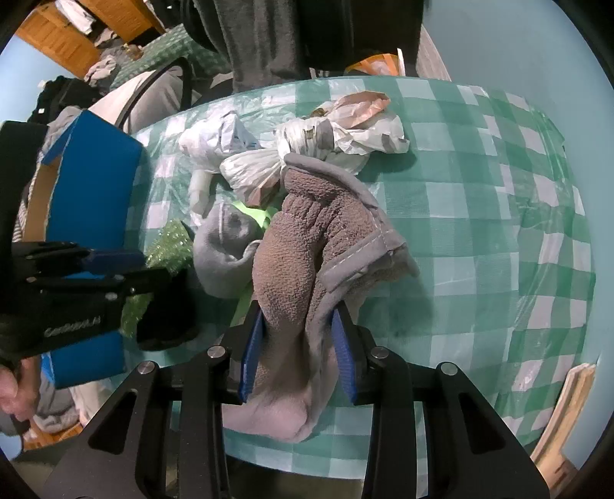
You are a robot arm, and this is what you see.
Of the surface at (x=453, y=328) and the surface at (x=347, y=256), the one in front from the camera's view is the surface at (x=347, y=256).
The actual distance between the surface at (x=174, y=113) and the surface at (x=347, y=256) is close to 1.239 meters.
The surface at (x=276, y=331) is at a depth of 0.110 meters.
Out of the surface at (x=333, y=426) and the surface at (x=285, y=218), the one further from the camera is the surface at (x=333, y=426).
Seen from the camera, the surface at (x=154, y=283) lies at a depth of 0.140 meters.
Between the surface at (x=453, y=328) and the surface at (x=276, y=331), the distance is 0.132 meters.
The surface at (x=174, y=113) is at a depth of 0.925 meters.
